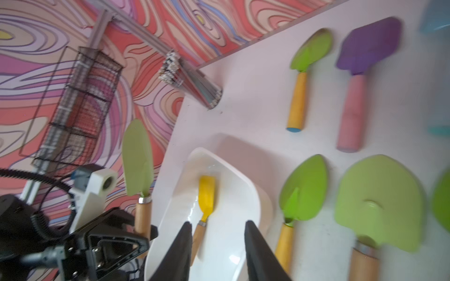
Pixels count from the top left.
Relative to the gripper, how far over to the left or right is the handle located at (352, 122)? Use centimeters.
18.4 centimeters right
After a 47 centimeters push forward along its pointing axis, is the end effector still shy of the lime shovel located at (316, 47)?
no
camera to the handle located at (352, 122) distance pls
Use centimeters.
21.5 centimeters
Is the lime shovel located at (316, 47) sitting left or right of the fingertips?
right
